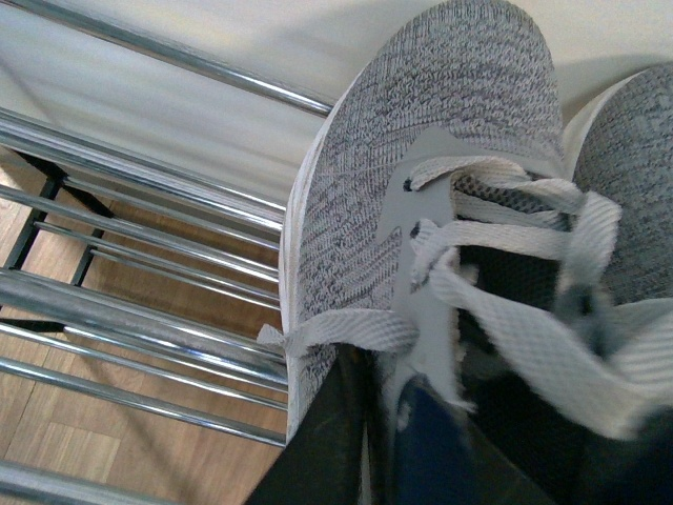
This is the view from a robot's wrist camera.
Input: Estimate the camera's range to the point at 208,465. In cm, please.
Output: 69.5
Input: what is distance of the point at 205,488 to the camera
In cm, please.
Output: 68.5
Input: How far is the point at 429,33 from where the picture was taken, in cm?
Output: 14.2
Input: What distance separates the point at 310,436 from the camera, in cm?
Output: 6.5
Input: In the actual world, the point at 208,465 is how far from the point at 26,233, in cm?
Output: 47.1
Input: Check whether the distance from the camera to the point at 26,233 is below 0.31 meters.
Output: no
